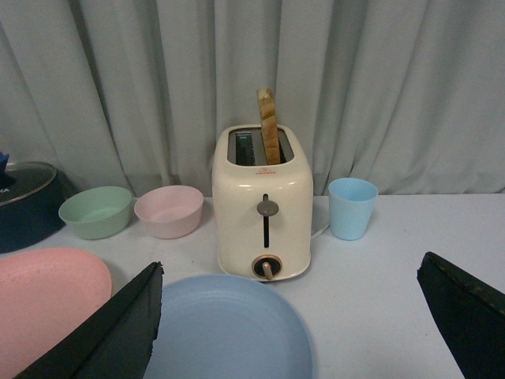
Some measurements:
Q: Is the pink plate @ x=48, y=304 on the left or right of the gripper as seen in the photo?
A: left
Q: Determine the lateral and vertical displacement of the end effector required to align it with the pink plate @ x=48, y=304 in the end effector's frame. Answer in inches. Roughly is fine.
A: 11 inches left, 10 inches down
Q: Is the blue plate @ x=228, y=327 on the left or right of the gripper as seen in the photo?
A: left
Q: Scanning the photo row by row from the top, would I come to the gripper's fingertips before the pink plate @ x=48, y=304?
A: yes
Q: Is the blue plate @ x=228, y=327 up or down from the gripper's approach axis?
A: down
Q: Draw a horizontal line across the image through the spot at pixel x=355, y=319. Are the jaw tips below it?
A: no
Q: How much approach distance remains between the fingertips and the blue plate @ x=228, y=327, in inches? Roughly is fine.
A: 7 inches
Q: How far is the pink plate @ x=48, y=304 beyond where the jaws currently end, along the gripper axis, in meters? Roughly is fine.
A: 0.20 meters
